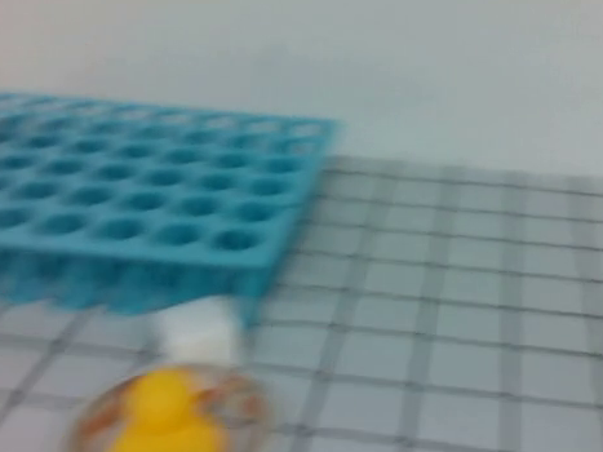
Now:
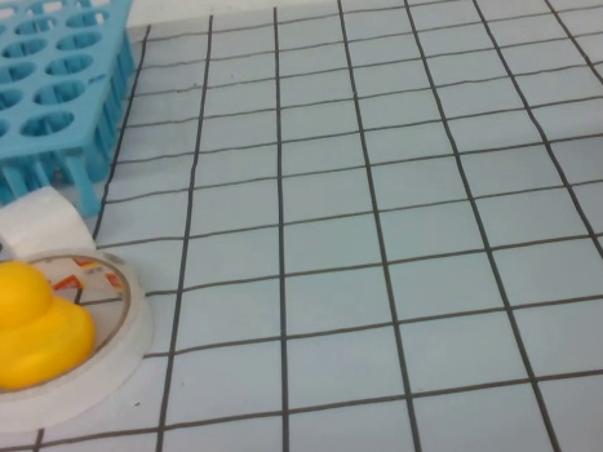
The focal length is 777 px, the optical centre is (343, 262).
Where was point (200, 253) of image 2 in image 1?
[338, 397]
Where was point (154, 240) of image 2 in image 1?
[297, 370]
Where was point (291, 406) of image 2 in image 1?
out of view
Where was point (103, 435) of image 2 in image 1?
out of view
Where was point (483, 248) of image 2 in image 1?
out of view
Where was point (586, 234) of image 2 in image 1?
out of view
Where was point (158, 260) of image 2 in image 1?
[297, 391]
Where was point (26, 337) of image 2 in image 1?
[169, 444]
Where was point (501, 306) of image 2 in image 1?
out of view
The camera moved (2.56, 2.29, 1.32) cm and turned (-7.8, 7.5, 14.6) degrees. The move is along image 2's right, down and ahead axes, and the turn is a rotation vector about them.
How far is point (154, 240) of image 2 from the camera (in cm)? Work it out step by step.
Match in image 1: (297, 370)
Lens distortion: small
Without the rotation = (297, 370) rotated by (7.8, -7.5, -14.6) degrees = (211, 286)
Disparity in x = 211 - 154 = 57 px
Pixels from centre = 211 - 343 = -132 px
Depth = (focal length × move right - pixels from centre × move ahead) / disparity = (777 × 2.56 - (-132) × 1.32) / 57 = (1989.12 - (-174.24)) / 57 = 2163.36 / 57 = 38.0 cm
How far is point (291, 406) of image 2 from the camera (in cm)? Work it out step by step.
Match in image 1: out of view, so can't triangulate
Estimated depth ≈ 30.0 cm
